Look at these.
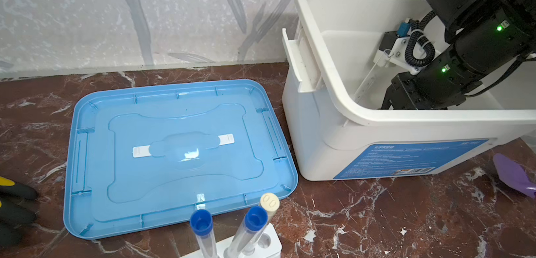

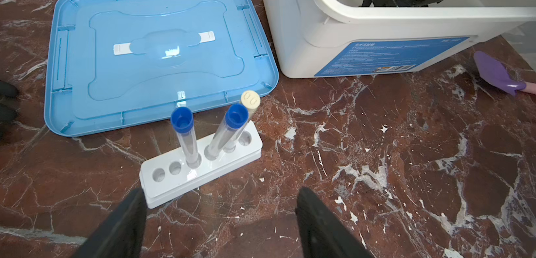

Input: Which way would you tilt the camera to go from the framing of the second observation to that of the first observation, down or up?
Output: up
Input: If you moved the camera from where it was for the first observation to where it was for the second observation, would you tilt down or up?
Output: down
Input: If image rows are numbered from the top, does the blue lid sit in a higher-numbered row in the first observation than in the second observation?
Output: yes
